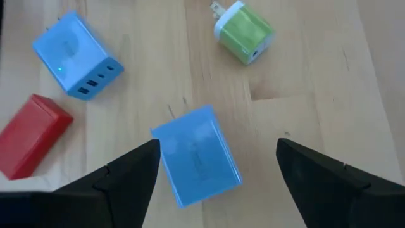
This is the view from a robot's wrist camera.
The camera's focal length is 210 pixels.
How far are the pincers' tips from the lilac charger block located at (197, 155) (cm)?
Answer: About 2.9 cm
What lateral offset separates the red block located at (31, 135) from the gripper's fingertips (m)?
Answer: 0.148 m to the left
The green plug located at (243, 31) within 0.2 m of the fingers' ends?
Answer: Yes
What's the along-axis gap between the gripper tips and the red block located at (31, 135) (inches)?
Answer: About 2.0 in
